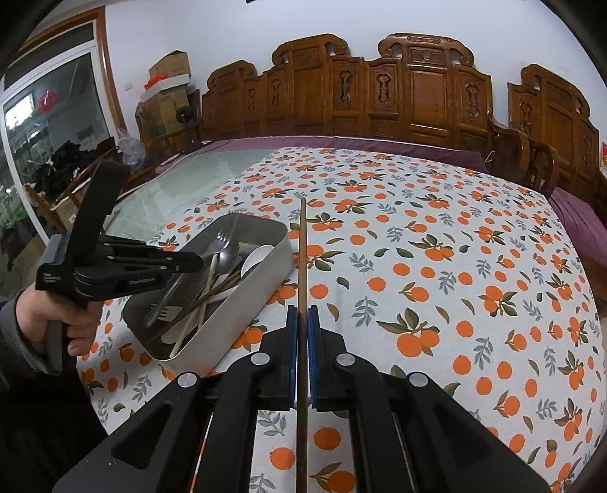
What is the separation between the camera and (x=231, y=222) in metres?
0.32

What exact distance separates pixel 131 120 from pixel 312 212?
2.28m

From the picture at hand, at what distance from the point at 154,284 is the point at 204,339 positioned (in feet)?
0.21

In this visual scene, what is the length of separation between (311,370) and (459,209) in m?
0.41

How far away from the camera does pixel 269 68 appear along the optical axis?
1210 millimetres

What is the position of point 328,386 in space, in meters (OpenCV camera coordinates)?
(0.009, 0.044, 0.071)

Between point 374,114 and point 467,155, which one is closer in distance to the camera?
point 467,155

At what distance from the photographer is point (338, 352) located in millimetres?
87

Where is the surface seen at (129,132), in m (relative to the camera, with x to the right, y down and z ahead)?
(-1.615, -1.164, 1.516)

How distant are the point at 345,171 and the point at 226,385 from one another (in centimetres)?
51.6

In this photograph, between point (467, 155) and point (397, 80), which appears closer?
point (467, 155)

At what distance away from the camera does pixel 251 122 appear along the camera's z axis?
1.46 metres

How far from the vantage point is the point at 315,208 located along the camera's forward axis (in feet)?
1.31

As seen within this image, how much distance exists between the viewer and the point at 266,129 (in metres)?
1.42

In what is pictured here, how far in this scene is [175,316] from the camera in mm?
252

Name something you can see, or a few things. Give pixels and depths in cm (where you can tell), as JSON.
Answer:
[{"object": "dark wooden chopstick", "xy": [302, 258]}, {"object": "orange-print tablecloth", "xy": [436, 266], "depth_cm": 26.2}]

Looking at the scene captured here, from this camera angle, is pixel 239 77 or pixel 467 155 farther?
pixel 239 77

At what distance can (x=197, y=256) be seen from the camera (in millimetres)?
244
